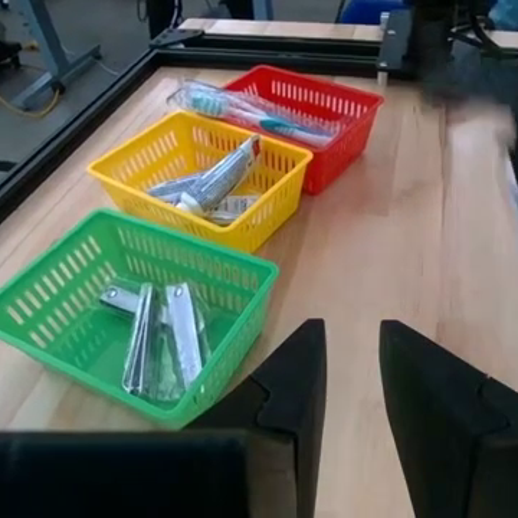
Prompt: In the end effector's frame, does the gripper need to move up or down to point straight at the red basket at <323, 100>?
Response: Move up.

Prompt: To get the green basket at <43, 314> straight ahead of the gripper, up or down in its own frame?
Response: Shift down.

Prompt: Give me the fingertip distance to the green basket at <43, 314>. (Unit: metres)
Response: The gap is 0.274 metres.

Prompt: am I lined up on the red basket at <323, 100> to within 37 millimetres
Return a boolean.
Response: false

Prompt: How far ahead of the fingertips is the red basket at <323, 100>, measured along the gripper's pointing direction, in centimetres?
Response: Approximately 41.1 centimetres.

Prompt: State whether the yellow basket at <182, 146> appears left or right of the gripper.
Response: Left!

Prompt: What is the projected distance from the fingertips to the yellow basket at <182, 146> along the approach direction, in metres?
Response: 0.354 metres ahead.

